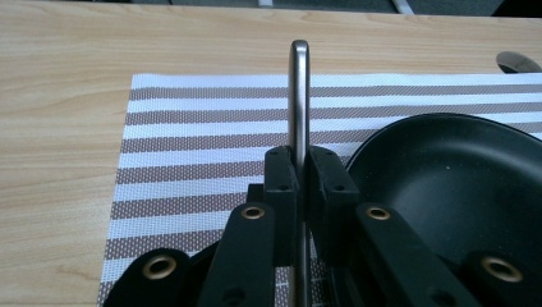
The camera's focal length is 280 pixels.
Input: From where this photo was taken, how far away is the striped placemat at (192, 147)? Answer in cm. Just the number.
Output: 19.0
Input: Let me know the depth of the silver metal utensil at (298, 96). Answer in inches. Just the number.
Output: 3.9
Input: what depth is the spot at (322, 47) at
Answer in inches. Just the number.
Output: 10.3
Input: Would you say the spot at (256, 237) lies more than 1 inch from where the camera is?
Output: Yes.
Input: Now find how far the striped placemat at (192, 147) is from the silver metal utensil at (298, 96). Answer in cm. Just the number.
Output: 11.3
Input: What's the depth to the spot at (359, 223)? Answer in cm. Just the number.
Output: 7.0
